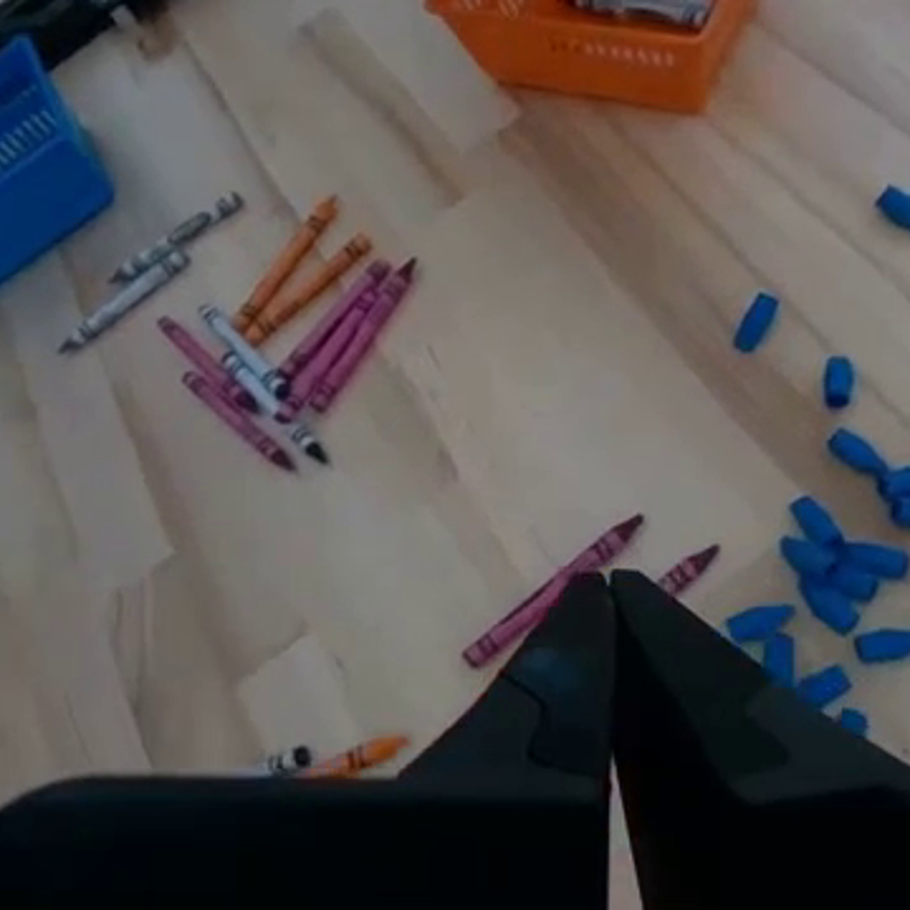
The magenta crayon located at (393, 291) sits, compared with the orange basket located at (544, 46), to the left in the photo.
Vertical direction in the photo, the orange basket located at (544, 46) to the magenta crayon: down.
